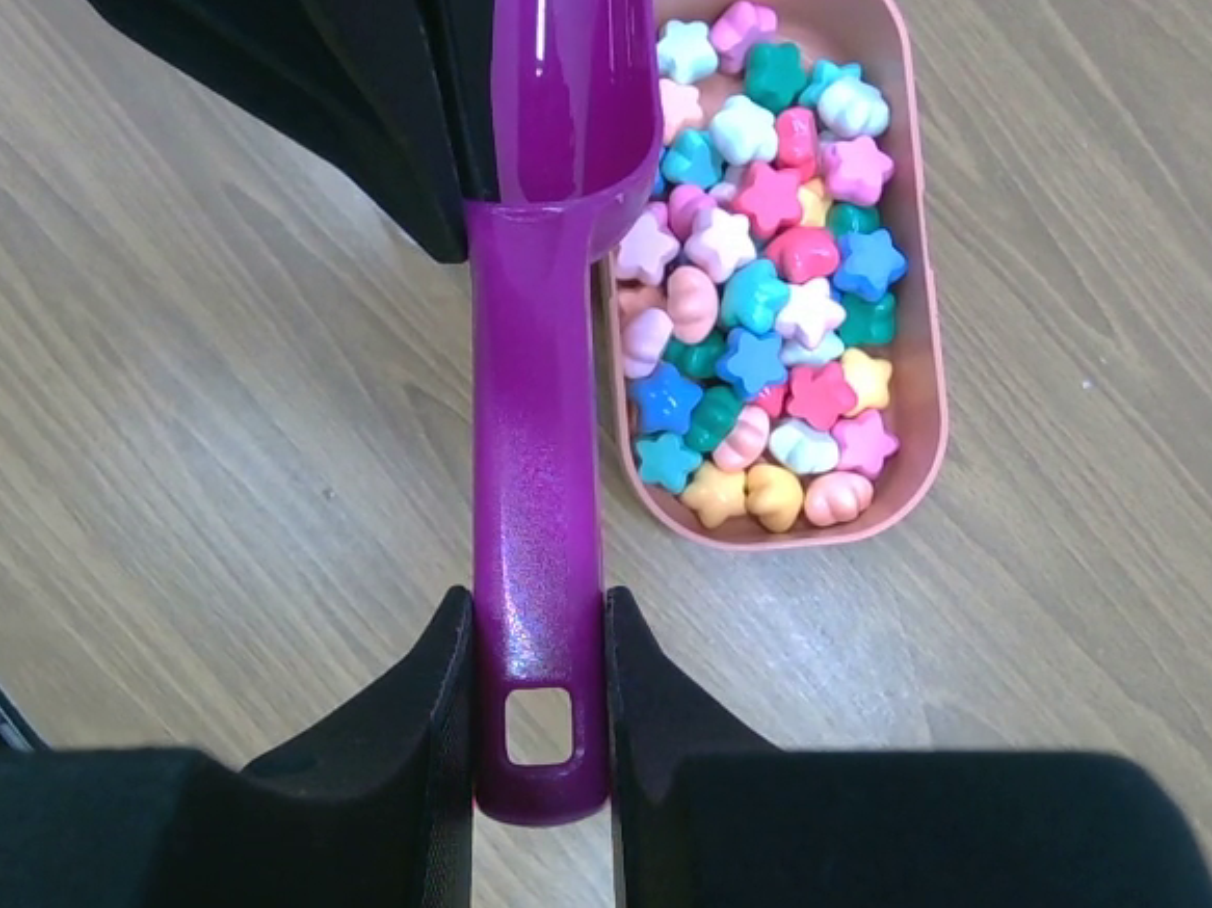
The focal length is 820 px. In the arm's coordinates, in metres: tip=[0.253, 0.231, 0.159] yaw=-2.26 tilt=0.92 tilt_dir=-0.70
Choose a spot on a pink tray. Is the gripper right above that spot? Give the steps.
Pink tray: pixel (836, 25)
Going straight down, the gripper lands at: (548, 604)
Gap right in the picture ≈ 0.097 m
Gap up in the picture ≈ 0.184 m
Picture right, in the arm's axes = (cos(yaw), sin(yaw)) = (cos(-2.26), sin(-2.26)) = (-0.636, -0.772)
Picture up, in the arm's axes = (-sin(yaw), cos(yaw)) = (0.772, -0.636)
Move = gap right × picture right + gap up × picture up = 0.097 × (-0.636, -0.772) + 0.184 × (0.772, -0.636) = (0.080, -0.192) m
New position = tip + move = (0.253, 0.231) + (0.080, -0.192) = (0.333, 0.039) m
Length of the move = √(0.080² + (-0.192)²) = 0.208 m
Lined up (within 0.02 m)? 0.208 ≥ 0.02, so no
